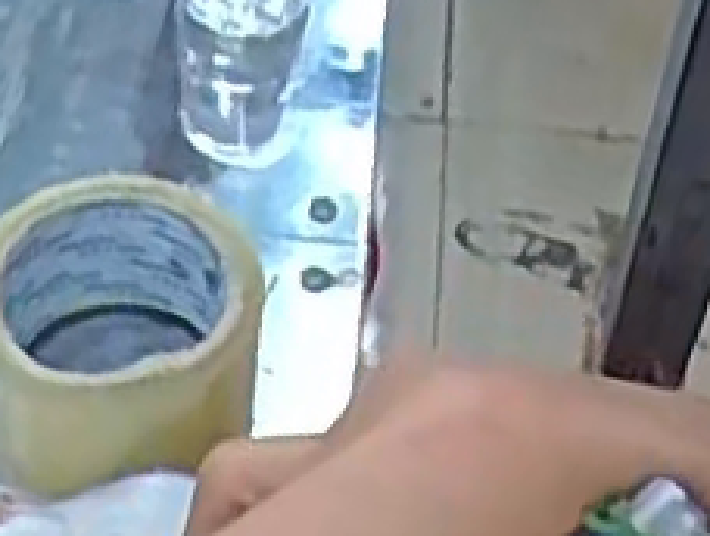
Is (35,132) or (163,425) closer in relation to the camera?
(163,425)

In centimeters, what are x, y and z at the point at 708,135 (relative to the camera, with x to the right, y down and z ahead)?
(10.6, -4.0, 53.9)

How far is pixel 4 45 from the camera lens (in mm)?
763

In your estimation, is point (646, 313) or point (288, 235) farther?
point (288, 235)

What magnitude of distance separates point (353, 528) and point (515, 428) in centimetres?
2.1

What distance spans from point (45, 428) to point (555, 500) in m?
0.41

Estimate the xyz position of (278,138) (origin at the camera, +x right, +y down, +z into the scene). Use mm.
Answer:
(-36, -60, 817)

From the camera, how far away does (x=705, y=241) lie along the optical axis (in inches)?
23.10

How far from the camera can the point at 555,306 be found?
1.74 meters

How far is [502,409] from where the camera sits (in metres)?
0.20

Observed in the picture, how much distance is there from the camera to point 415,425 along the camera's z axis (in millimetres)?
198

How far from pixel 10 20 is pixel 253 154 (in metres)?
0.13

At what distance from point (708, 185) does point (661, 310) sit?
7.6 centimetres

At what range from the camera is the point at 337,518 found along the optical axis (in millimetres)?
194

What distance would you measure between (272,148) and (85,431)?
26.5 cm

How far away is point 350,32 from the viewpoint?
1.02 meters

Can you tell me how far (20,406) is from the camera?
58.1 centimetres

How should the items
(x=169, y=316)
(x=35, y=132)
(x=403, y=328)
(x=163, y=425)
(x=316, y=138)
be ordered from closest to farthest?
(x=163, y=425), (x=169, y=316), (x=35, y=132), (x=316, y=138), (x=403, y=328)

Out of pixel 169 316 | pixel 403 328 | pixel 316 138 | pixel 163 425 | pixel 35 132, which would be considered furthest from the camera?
pixel 403 328

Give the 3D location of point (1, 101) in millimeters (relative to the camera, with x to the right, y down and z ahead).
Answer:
(-152, -71, 743)

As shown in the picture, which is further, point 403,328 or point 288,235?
point 403,328

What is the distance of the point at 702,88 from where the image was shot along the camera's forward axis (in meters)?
0.53
